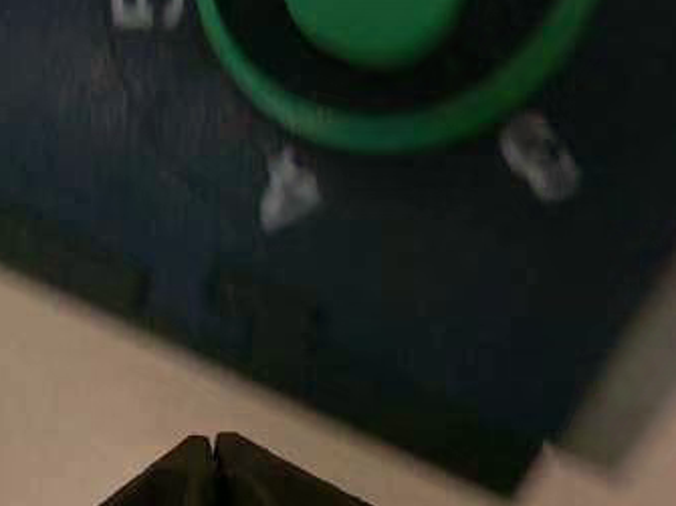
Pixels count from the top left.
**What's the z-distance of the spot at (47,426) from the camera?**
The depth is 0.221 m.

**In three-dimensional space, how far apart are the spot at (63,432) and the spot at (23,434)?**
They're about 0.012 m apart.

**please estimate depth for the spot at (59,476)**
Approximately 0.225 m.

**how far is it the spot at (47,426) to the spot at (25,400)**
Around 0.009 m, point to point.

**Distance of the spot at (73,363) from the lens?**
About 0.217 m from the camera.

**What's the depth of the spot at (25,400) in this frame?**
Roughly 0.220 m.

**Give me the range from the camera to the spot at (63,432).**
0.222 m.

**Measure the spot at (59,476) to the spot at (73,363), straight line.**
0.034 m

